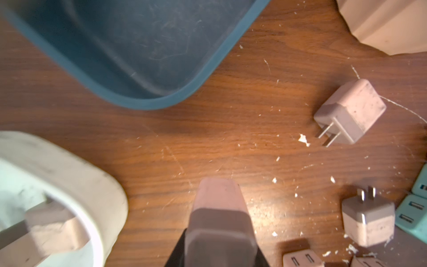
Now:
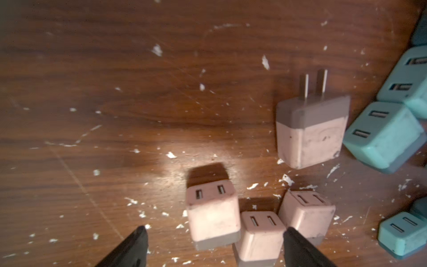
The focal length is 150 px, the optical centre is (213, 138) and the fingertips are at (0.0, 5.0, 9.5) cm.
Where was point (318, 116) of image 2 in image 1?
[375, 215]
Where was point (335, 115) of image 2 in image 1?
[386, 214]
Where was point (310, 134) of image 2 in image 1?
[371, 226]
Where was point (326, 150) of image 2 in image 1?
[384, 235]
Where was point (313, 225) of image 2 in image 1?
out of view
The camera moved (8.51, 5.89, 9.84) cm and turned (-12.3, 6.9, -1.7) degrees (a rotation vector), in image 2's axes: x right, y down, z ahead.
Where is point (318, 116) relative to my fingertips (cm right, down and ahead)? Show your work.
Same point in image 1: (375, 215)
Lens distortion: small, but non-square pixels can throw off triangulation
Depth: about 10.0 cm
Right of the camera = (x - centre x) * depth / focal length = (318 - 213) * 10.0 / 150 = 7.0 cm
Down from the camera = (y - centre y) * depth / focal length = (116 - 138) * 10.0 / 150 = -1.5 cm
Offset = (right, down, depth) - fingertips = (7.0, -1.5, 10.0) - (0.0, 5.0, 9.5) = (7.0, -6.5, 0.5) cm
Between the fingers? no
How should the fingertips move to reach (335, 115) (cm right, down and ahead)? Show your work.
Same point in image 1: (386, 214)
Lens distortion: small, but non-square pixels can throw off triangulation
Depth: about 10.2 cm
Right of the camera = (x - centre x) * depth / focal length = (335 - 213) * 10.2 / 150 = 8.3 cm
Down from the camera = (y - centre y) * depth / focal length = (115 - 138) * 10.2 / 150 = -1.6 cm
Offset = (right, down, depth) - fingertips = (8.3, -1.6, 10.2) - (0.0, 5.0, 9.5) = (8.3, -6.6, 0.7) cm
Between the fingers? no
